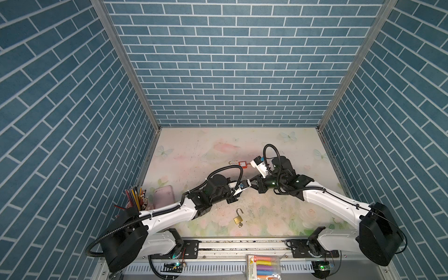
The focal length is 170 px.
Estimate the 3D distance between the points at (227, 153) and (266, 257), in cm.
58.5
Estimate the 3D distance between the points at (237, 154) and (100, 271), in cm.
82.4
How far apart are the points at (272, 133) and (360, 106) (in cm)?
52.8
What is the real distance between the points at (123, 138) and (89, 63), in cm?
35.8
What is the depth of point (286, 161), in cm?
64.2
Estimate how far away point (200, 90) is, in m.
1.045
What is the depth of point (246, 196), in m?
0.911
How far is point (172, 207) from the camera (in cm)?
52.5
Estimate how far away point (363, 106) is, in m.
0.878
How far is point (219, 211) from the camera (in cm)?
86.5
